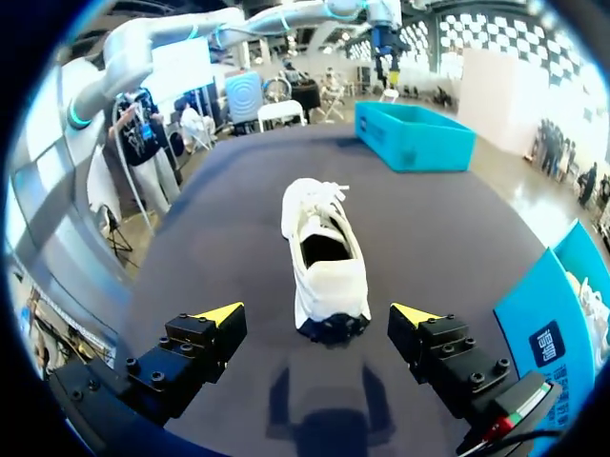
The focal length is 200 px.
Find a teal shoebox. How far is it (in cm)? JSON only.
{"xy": [414, 138], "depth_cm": 42.5}
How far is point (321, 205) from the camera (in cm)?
24.6
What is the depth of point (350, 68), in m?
4.717
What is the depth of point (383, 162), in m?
0.541
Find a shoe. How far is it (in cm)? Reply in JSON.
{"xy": [331, 304], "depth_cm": 16.1}
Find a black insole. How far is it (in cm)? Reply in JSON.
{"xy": [318, 248], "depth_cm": 24.1}
